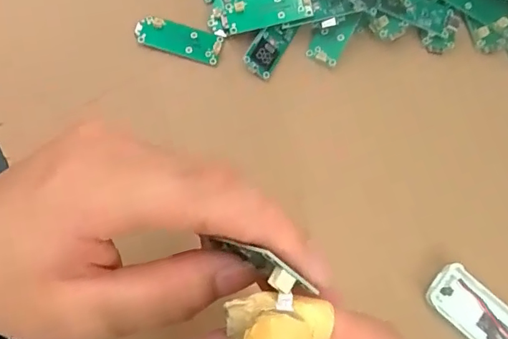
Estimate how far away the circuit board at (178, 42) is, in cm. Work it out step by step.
Edge pixels: (135, 27), (220, 51)
Physical size ≈ 5.2 cm
Size in pixels = √((220 - 135)² + (51 - 27)²) = 88 px
Focal length ≈ 490 px
Distance from the camera = focal length × physical size / size in pixels = 490 × 5.2 / 88 = 29.0 cm
